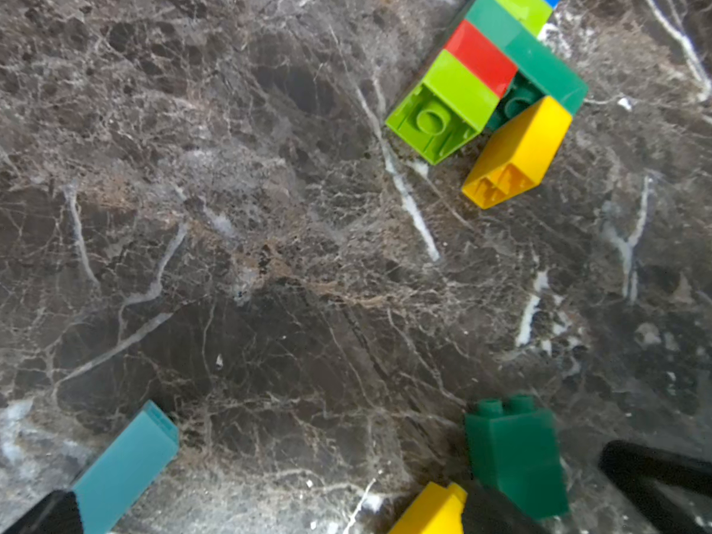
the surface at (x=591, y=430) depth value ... 216 mm.
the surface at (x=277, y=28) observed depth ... 186 mm.
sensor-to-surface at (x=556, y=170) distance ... 239 mm.
